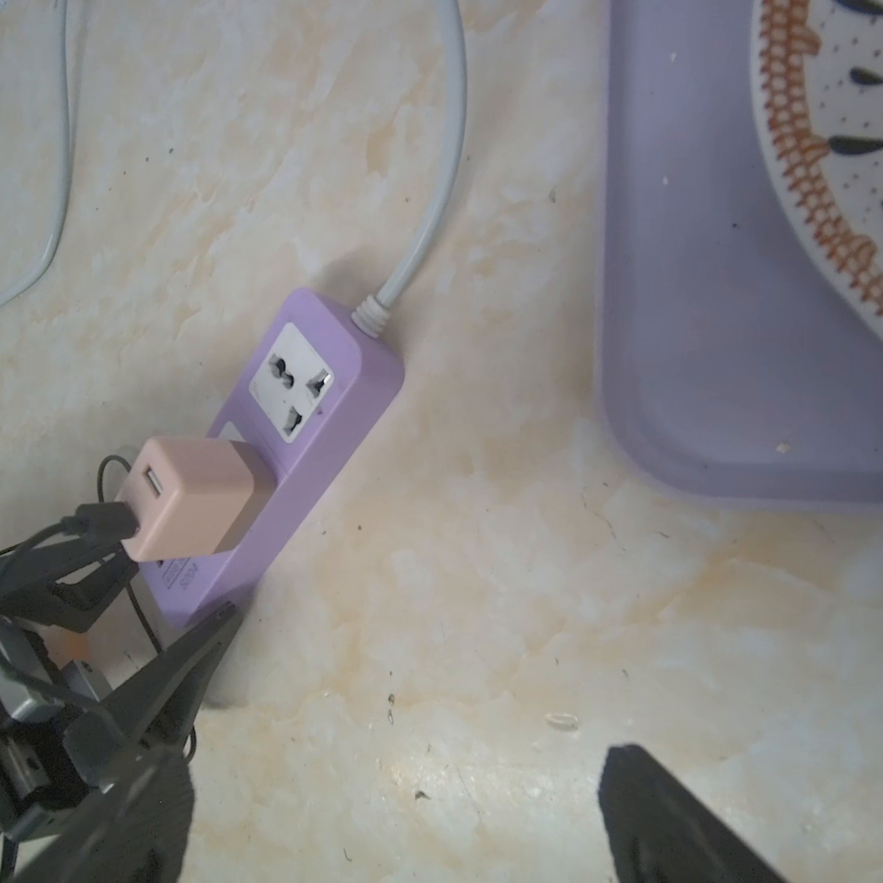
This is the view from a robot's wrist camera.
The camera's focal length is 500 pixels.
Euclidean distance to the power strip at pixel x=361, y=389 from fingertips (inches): 4.7
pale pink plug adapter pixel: x=193, y=496
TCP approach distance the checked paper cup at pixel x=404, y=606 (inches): Checked paper cup not found
